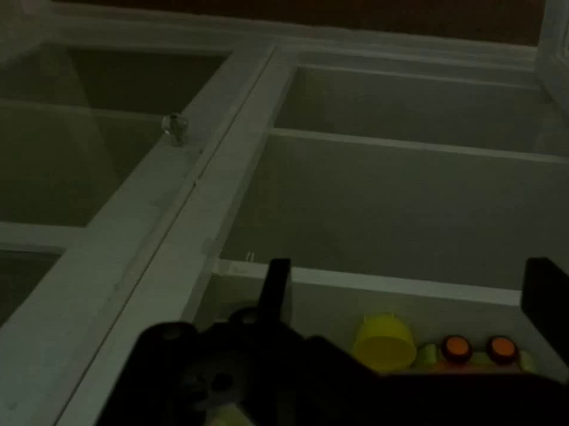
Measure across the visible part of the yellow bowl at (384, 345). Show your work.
True size ≈ 5.3 cm
Edges: (355, 342), (413, 342)
Size in the image = 413 - 355 = 58 px
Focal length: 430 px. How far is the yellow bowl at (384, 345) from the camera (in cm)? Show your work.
Distance from the camera = focal length · true size / size in the image = 430 · 5.3 / 58 = 39.3 cm
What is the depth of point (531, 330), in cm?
42.2
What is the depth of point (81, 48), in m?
0.834
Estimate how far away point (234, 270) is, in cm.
41.2
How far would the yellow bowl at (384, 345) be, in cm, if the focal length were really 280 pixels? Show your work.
Distance from the camera = focal length · true size / size in the image = 280 · 5.3 / 58 = 25.6 cm
